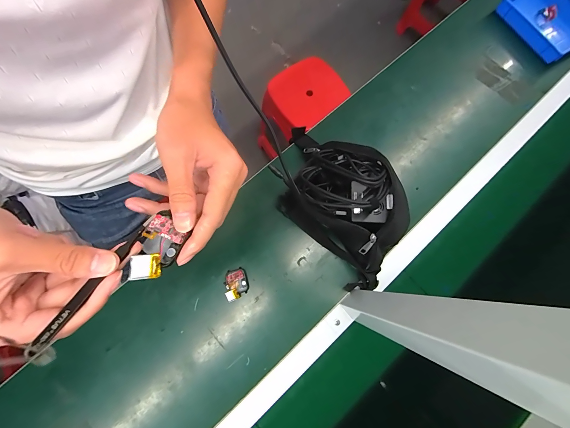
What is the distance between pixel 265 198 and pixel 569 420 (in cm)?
46.8

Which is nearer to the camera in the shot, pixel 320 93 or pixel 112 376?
pixel 112 376

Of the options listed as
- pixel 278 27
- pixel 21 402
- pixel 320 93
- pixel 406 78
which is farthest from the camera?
pixel 278 27

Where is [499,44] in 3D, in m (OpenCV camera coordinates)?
(0.518, -0.407, 0.649)

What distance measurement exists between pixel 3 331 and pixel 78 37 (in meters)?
0.235

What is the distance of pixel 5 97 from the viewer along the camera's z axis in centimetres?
23.7

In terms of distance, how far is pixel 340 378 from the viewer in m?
0.500

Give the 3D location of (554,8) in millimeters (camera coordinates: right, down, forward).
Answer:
(630, -479, 628)

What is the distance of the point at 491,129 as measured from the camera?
583 mm

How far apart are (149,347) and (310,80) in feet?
3.048

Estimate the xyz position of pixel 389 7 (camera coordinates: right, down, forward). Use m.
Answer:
(0.580, -1.148, 1.496)

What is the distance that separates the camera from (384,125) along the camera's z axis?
60.0 centimetres

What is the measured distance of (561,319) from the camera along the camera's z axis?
0.128 metres

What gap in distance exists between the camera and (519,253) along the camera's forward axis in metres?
1.361

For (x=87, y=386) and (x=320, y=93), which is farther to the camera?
(x=320, y=93)

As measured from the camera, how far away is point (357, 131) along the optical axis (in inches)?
22.96

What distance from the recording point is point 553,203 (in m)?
1.233

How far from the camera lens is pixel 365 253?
45.9 centimetres

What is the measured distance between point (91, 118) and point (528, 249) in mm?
1766

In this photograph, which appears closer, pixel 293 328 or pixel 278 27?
pixel 293 328

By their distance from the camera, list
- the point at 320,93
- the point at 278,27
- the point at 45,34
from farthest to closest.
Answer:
1. the point at 278,27
2. the point at 320,93
3. the point at 45,34

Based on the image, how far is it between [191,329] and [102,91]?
1.300 ft

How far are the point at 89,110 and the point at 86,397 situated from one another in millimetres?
478
